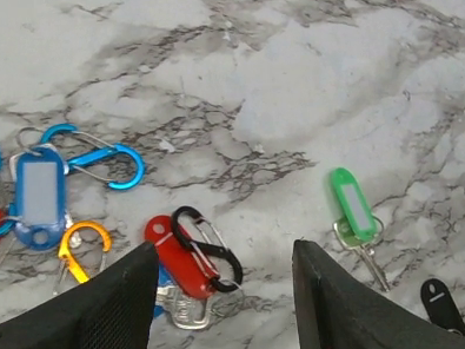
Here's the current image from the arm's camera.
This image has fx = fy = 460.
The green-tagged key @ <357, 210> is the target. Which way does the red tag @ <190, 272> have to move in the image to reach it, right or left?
Right.
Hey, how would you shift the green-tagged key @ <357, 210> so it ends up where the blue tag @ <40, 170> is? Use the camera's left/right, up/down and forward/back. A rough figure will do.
164 mm to the left, 21 mm up, 62 mm back.
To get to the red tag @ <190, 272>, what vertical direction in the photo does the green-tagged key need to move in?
Down.
